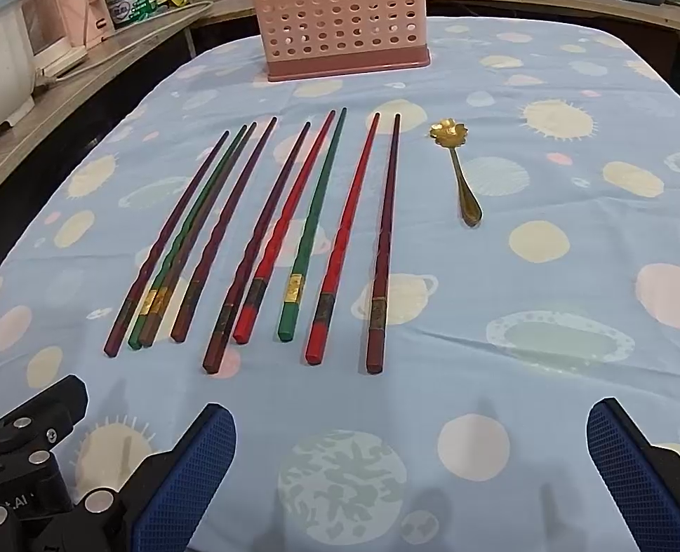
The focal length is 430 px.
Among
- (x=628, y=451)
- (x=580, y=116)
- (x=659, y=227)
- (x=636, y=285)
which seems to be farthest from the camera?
(x=580, y=116)

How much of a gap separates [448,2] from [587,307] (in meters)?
0.660

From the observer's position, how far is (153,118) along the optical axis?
1.546 ft

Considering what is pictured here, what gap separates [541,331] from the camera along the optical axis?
19.3 cm

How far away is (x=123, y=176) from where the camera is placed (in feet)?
1.260

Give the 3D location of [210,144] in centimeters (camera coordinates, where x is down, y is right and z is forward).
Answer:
(-12.3, -12.5, 38.6)

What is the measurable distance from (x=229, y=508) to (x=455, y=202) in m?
0.218

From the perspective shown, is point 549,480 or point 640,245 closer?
point 549,480

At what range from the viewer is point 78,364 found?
0.771ft

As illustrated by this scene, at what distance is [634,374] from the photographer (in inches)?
6.49

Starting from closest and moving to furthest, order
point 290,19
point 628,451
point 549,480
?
point 628,451
point 549,480
point 290,19

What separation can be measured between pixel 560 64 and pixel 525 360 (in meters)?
0.391

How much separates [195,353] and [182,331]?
17mm

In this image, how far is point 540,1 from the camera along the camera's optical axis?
576mm

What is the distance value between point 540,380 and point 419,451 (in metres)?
0.064

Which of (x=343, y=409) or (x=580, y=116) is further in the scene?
(x=580, y=116)

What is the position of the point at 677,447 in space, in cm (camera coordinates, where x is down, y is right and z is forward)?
(7.6, 14.3, 13.6)

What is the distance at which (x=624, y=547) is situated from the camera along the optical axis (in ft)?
0.387

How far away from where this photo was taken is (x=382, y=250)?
245 millimetres

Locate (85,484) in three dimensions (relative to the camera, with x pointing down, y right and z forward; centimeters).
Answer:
(10.6, -14.0, 18.2)

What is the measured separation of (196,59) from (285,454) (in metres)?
0.662

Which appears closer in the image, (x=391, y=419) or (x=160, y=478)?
(x=160, y=478)

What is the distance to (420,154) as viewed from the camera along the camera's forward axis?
310 millimetres
